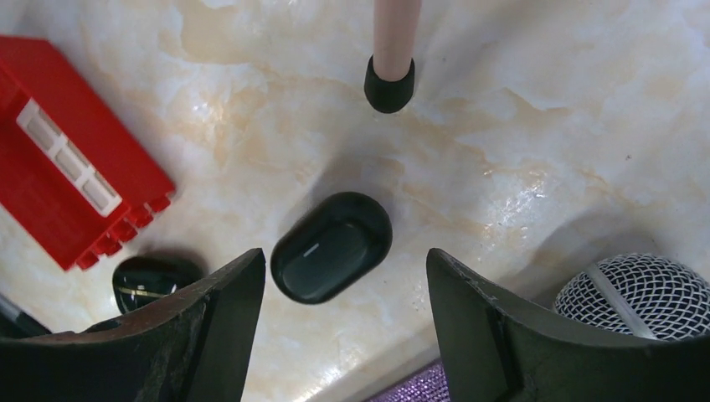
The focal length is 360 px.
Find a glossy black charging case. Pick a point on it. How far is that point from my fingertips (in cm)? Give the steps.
Where the fingertips would meet: at (345, 253), depth ≈ 14.9 cm
Glossy black charging case: at (336, 243), depth ≈ 16.2 cm
Ahead = object depth − fingertip depth = 16.2 − 14.9 = 1.3 cm
Right of the fingertips ≈ -0.5 cm
Down from the fingertips ≈ -0.3 cm
Straight-line distance = √(ahead² + right² + down²) = √(1.3² + (-0.5)² + (-0.3)²) = 1.4 cm
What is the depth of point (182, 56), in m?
0.171
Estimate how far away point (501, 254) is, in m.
0.171
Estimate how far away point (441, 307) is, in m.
0.123
